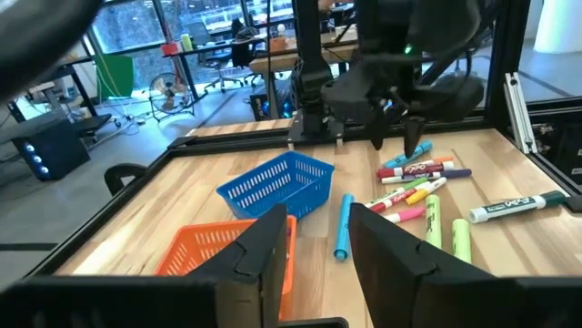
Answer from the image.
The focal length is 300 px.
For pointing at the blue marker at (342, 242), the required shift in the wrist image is down.
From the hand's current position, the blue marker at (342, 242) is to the right.
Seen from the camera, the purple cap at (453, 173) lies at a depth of 45.9 cm.
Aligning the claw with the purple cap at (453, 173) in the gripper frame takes 24.0 cm to the right and 11.1 cm down.
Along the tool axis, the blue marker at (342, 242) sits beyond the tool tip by 21.4 cm.
